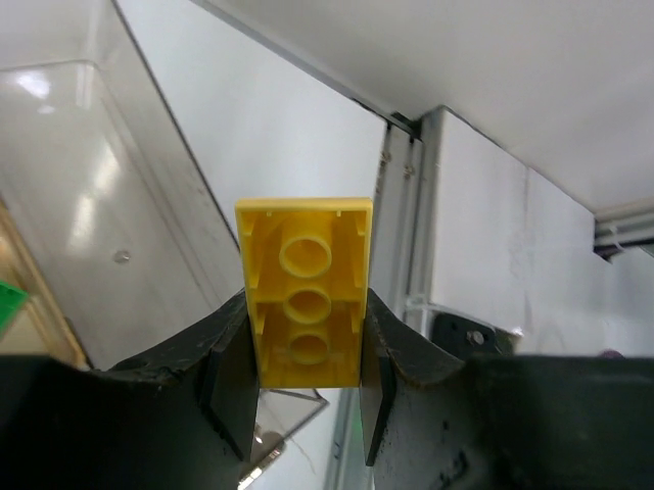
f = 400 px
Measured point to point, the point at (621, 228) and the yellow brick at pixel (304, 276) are fifty-four centimetres apart.
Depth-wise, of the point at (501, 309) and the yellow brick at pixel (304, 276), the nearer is the yellow brick at pixel (304, 276).
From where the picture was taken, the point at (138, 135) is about twenty-four centimetres away.
